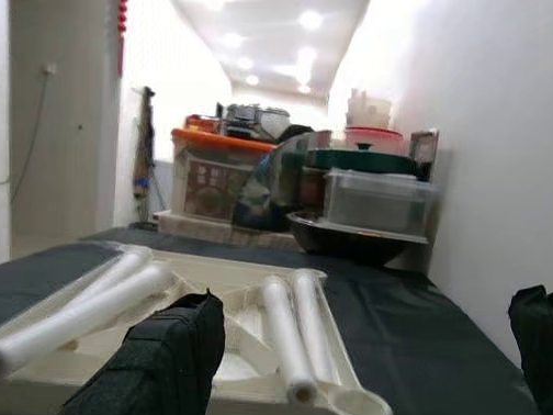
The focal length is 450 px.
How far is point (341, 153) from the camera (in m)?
1.150
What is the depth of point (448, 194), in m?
1.121
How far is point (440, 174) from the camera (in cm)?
119.9
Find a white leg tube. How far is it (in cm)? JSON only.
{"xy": [4, 356], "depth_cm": 32.1}
